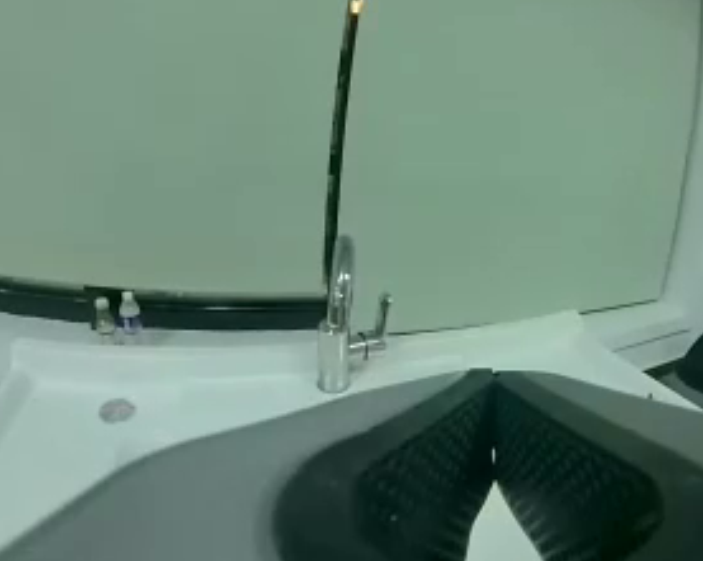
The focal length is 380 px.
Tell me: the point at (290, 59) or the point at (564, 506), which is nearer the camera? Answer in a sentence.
The point at (564, 506) sits closer.
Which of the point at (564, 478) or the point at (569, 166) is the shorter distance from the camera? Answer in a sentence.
The closer one is the point at (564, 478).
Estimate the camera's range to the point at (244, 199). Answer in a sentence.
It's about 118.3 cm away.
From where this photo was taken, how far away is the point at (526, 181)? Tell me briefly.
125.7 cm from the camera.
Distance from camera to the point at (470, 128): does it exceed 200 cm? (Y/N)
N
